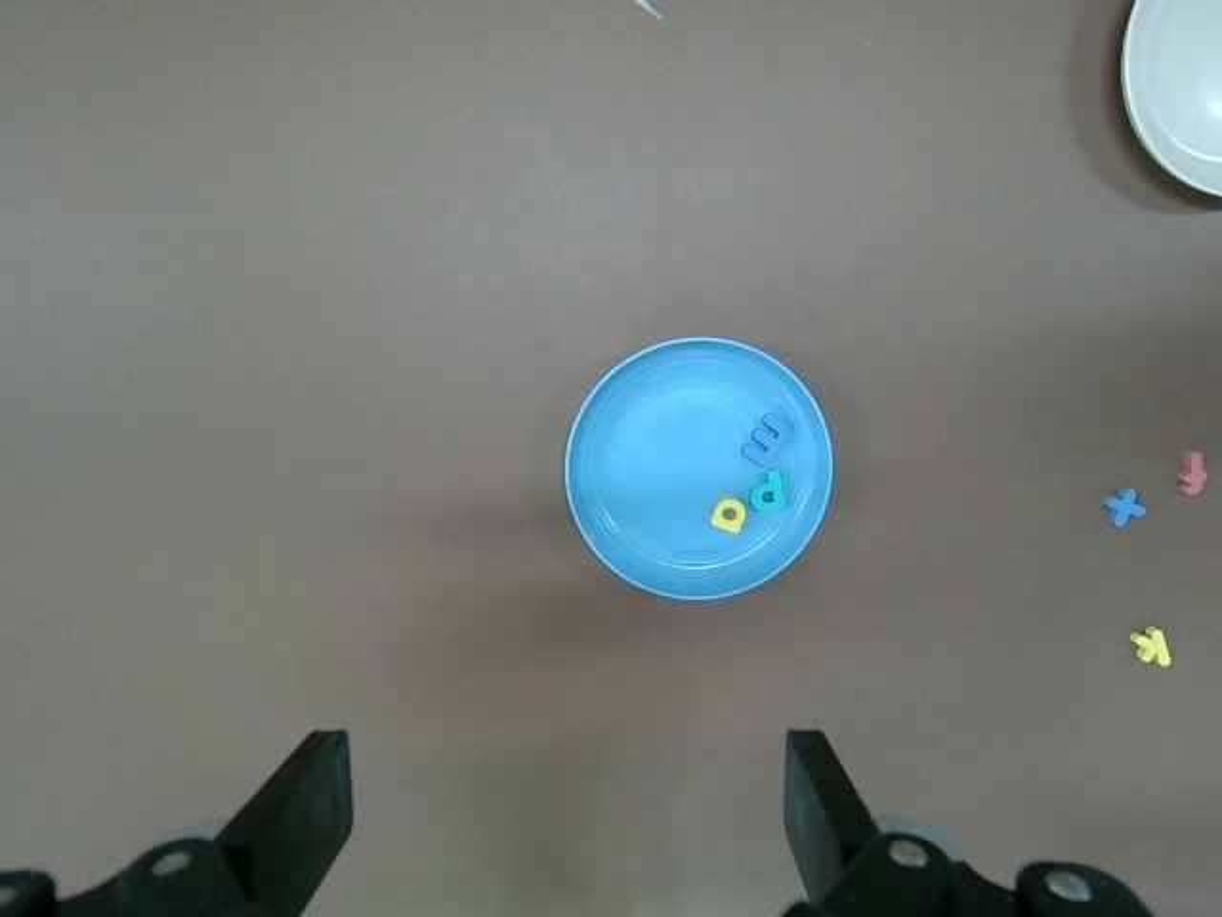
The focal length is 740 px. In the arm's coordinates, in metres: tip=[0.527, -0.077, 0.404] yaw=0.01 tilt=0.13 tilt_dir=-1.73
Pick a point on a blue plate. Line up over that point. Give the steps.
Blue plate: at (697, 463)
Where the gripper would land: (614, 437)
Error right in the picture ~ 0.063 m
Error up in the picture ~ -0.022 m
Picture right, in the arm's axes = (cos(yaw), sin(yaw)) = (cos(0.01), sin(0.01)) = (1.000, 0.010)
Picture up, in the arm's axes = (-sin(yaw), cos(yaw)) = (-0.010, 1.000)
Move = error right * picture right + error up * picture up = 0.063 * (1.000, 0.010) + (-0.022) * (-0.010, 1.000) = (0.063, -0.021) m
Target = tip + move = (0.527, -0.077) + (0.063, -0.021) = (0.590, -0.098) m
Distance to move = sqrt(0.063**2 + (-0.021)**2) = 0.066 m
Already lined up (within 0.02 m)? 0.066 >= 0.02, so no
